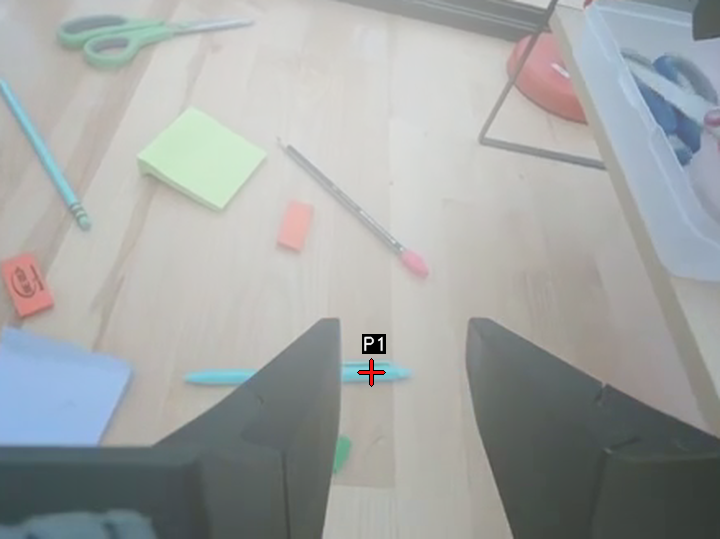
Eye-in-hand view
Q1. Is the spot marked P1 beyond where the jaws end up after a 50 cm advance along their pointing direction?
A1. no

